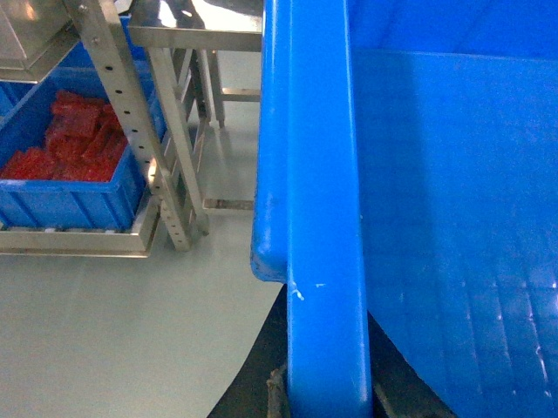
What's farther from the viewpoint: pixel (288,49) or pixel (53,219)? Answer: Pixel (53,219).
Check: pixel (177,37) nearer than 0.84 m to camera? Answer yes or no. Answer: Yes.
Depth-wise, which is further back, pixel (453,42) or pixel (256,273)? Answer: Pixel (453,42).
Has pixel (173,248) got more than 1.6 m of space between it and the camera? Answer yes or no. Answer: No.
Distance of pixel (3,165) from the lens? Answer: 0.900 m.
